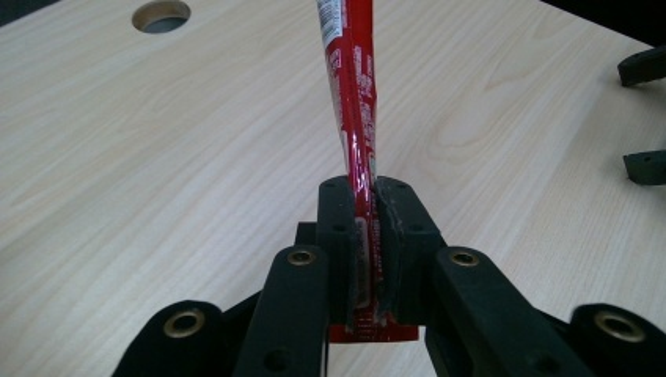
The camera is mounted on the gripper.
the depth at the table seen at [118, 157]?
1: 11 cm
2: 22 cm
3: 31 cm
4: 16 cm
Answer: 2: 22 cm
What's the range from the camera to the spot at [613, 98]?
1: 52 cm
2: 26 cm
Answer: 2: 26 cm
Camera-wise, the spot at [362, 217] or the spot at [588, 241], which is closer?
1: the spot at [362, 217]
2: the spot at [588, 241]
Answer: 1: the spot at [362, 217]
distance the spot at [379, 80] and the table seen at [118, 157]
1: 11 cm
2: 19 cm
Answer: 2: 19 cm
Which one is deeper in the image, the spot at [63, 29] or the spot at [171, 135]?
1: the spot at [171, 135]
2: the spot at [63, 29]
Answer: 2: the spot at [63, 29]
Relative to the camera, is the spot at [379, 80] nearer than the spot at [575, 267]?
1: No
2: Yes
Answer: 1: No
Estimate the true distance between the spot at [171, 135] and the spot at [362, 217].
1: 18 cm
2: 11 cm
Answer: 1: 18 cm
